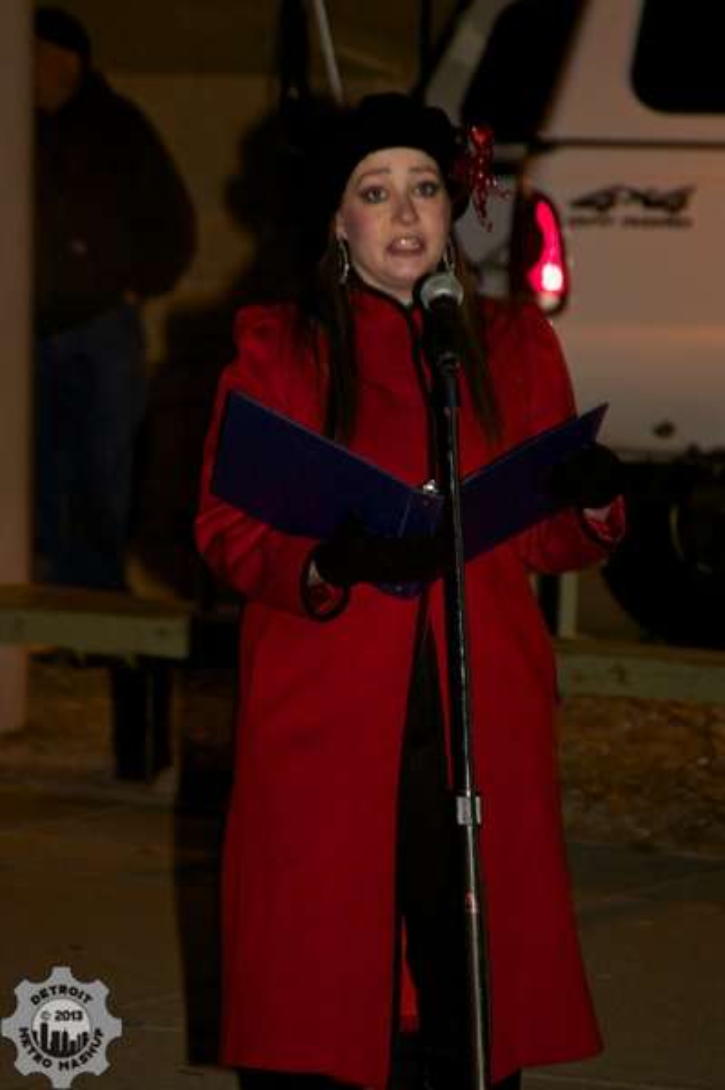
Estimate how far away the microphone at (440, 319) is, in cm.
523.4
